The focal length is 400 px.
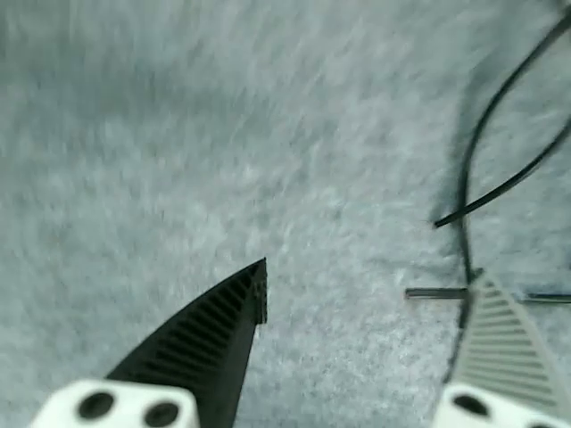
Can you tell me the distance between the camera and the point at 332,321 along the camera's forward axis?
21.5cm

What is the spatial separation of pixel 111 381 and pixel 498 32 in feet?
0.588

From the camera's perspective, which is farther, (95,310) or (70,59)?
(95,310)

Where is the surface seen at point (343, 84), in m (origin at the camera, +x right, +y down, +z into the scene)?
(0.025, -0.056, 0.171)

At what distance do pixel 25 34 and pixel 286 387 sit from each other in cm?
21.8

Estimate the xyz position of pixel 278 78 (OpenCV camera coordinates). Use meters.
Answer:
(-0.003, -0.058, 0.172)

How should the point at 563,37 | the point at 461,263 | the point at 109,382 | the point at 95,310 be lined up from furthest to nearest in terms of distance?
the point at 95,310
the point at 461,263
the point at 563,37
the point at 109,382

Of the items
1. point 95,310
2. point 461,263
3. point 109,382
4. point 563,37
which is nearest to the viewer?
point 109,382

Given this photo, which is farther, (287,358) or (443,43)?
(287,358)

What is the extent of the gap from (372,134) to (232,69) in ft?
0.219

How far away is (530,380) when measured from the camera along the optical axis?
0.264 ft

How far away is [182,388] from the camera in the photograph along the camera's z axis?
3.17 inches

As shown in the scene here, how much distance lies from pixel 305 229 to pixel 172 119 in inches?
3.14

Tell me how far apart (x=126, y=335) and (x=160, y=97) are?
0.436 ft

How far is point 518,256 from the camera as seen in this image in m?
0.196

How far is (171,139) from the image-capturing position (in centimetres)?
18.4

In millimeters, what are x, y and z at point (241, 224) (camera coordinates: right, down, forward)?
(-21, 5, 197)

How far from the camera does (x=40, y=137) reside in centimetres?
18.7

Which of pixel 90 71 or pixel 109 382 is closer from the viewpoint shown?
pixel 109 382

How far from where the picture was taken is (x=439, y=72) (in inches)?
6.61

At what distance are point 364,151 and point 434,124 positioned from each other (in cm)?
3.2

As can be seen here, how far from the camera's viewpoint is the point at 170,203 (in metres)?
0.195

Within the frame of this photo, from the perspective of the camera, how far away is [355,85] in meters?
0.171
